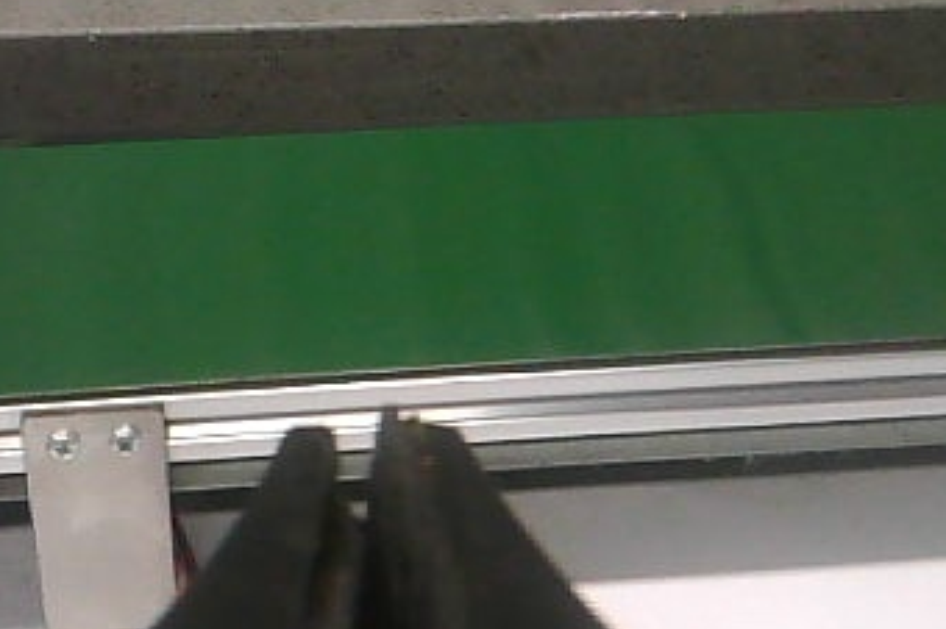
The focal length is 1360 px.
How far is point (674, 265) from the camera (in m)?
0.38
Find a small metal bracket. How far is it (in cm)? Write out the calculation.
Position in the image: (93, 466)
Opposite edges: (33, 526), (171, 514)
Span in pixels = sqrt((171 - 33)^2 + (526 - 514)^2) = 139 px
Physical span ≈ 3.4 cm
Depth = focal length * physical span / span in pixels = 1360 * 3.4 / 139 = 33.3 cm
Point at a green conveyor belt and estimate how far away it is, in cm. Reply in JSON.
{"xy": [198, 260], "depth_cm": 38.8}
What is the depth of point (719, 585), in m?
0.37
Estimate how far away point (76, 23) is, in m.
0.50
